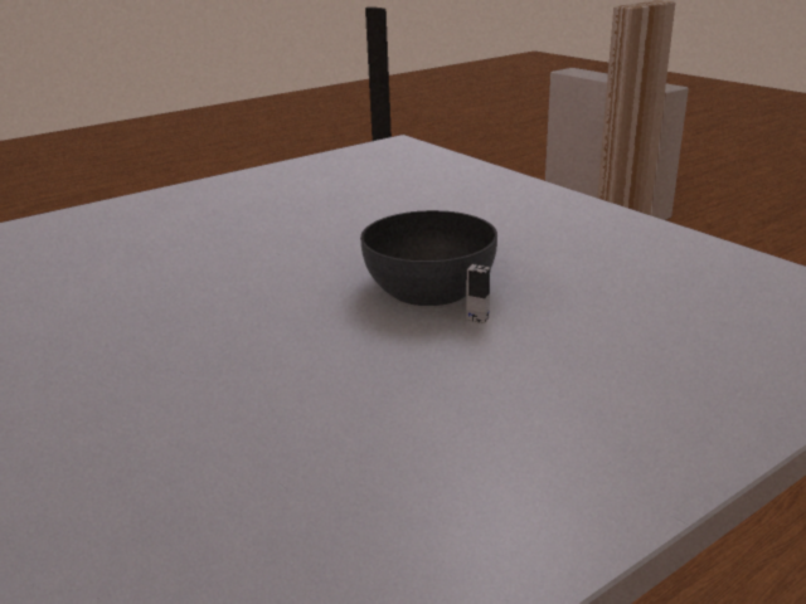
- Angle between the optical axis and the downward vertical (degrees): 63
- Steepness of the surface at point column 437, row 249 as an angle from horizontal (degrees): 58
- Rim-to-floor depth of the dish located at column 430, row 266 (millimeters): 53
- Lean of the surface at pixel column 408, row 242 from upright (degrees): 23
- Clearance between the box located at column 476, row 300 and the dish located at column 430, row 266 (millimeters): 6
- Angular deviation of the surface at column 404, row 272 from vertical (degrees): 6
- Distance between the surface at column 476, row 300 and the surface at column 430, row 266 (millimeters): 50
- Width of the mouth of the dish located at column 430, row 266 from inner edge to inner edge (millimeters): 123
